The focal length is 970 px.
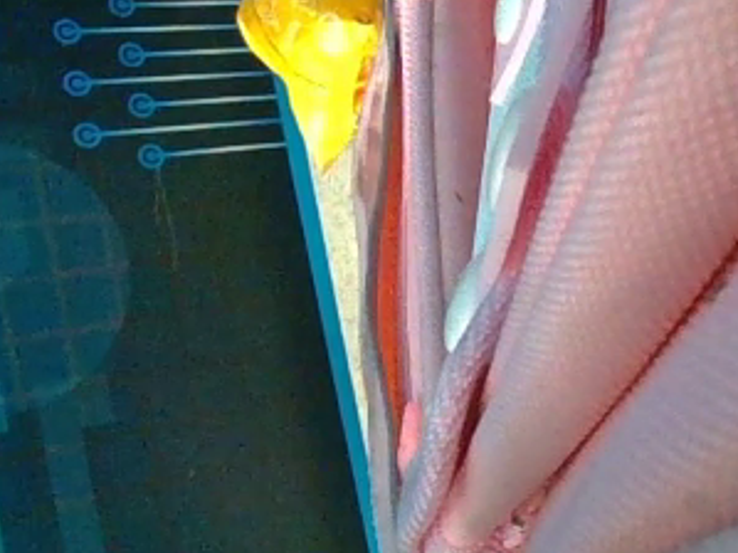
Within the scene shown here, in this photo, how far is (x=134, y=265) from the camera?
2.319 ft

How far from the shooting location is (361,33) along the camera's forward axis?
462 mm

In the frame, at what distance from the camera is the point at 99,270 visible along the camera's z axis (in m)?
0.699

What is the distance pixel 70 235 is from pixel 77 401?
0.368ft

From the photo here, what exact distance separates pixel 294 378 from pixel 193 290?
0.097m

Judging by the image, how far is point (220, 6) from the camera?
0.758 meters

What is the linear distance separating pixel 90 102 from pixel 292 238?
0.166 metres

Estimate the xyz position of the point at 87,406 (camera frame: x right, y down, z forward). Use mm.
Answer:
(-185, 88, 682)

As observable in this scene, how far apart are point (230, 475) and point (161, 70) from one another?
29.5 cm

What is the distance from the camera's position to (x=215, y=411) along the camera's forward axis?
2.324 ft

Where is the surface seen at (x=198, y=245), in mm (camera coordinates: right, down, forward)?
(-119, -21, 724)

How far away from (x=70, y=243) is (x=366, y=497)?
0.272 m

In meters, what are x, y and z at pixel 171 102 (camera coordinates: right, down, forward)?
(-0.139, -0.124, 0.734)

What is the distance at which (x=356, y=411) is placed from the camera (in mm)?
702

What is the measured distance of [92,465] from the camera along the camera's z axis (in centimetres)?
67.7

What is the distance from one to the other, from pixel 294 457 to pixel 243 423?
46 mm

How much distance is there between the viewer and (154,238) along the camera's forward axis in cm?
71.4

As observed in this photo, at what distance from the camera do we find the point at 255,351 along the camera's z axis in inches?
28.55
